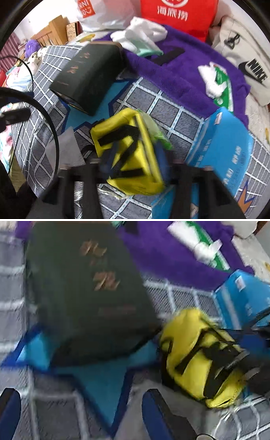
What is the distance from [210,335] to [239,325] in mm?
103

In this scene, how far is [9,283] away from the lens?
7.66 inches

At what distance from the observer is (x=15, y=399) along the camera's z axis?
3.93 inches

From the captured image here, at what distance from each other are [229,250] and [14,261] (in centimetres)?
35.3

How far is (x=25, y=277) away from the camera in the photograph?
204 mm

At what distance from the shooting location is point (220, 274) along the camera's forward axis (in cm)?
31.3

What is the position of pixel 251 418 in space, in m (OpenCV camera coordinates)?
(0.148, 0.104, 0.261)

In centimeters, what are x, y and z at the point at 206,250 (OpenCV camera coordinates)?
(11.3, -11.9, 34.5)

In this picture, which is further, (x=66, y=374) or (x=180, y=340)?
(x=180, y=340)

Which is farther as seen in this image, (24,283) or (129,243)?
(129,243)

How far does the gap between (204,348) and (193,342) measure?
0.012 metres

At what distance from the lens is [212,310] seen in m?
0.321

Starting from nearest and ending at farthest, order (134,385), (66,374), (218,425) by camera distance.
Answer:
(66,374), (134,385), (218,425)

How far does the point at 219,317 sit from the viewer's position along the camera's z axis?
12.71 inches

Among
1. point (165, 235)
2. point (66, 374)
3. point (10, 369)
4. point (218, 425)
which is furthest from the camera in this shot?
point (165, 235)

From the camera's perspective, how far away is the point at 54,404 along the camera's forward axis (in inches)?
6.72

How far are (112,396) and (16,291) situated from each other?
0.407ft

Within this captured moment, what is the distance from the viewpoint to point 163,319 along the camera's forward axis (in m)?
0.268

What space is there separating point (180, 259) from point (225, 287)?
0.088 metres

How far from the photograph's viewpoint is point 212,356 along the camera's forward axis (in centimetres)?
21.0

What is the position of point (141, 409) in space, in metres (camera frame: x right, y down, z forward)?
(0.007, 0.068, 0.202)

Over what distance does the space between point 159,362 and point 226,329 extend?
8.8cm

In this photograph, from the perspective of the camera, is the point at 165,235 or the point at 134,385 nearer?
the point at 134,385
